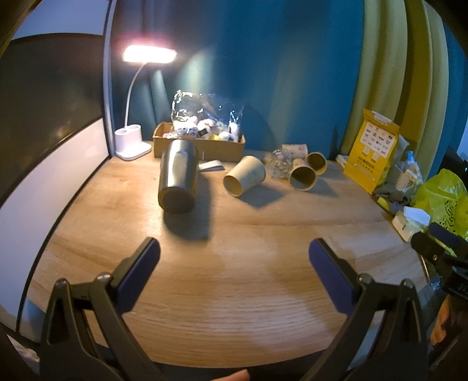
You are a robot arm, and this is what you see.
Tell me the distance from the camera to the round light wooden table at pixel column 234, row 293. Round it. Approximately 22cm
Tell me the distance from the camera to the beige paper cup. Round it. Approximately 37cm
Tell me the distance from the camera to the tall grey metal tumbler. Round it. Approximately 30cm
